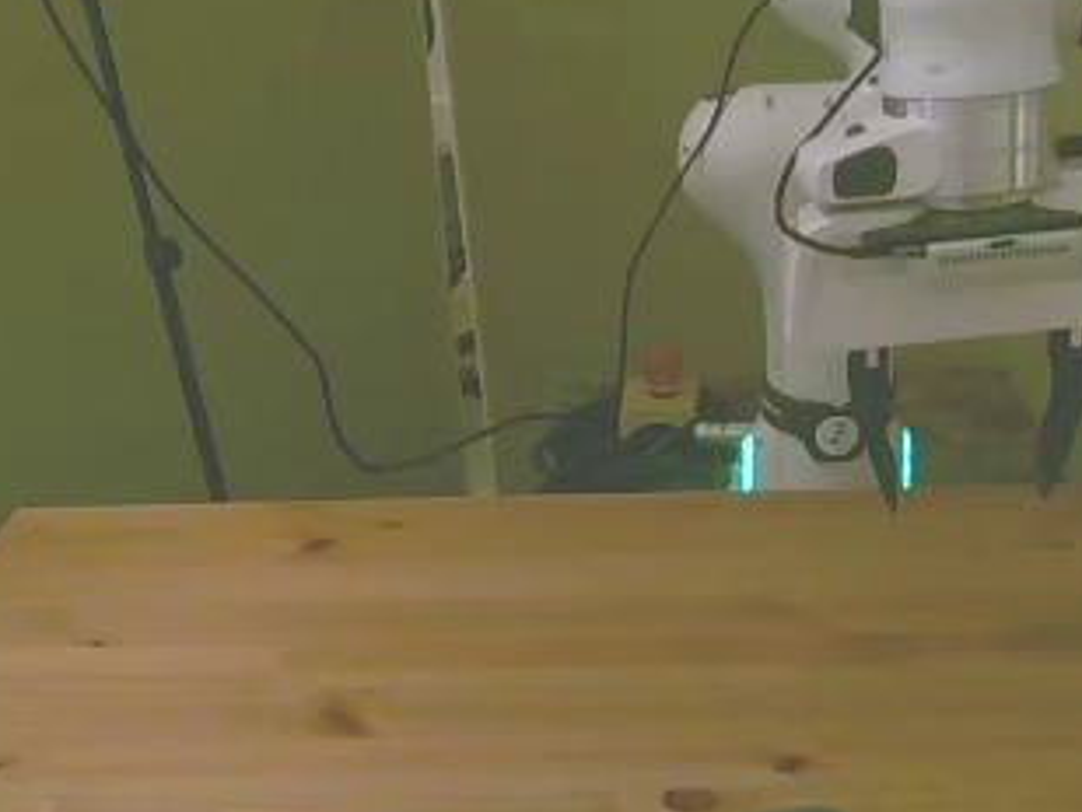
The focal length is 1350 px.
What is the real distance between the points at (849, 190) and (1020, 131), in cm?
8.3
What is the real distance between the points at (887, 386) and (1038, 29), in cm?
18.8
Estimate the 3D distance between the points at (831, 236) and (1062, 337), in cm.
14.0
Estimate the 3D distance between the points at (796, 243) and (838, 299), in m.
0.039
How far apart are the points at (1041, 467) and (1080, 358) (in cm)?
6.8
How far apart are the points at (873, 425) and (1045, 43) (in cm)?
20.5
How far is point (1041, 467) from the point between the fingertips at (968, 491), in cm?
4.2
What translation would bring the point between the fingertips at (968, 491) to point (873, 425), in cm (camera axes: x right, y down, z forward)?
-5.9, -3.4, -2.9
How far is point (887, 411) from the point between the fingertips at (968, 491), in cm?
7.4
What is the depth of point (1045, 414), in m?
0.740
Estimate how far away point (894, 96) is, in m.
0.652
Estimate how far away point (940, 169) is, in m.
0.646
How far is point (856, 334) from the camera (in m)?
0.707
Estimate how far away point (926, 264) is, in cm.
69.2
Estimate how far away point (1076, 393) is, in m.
0.728
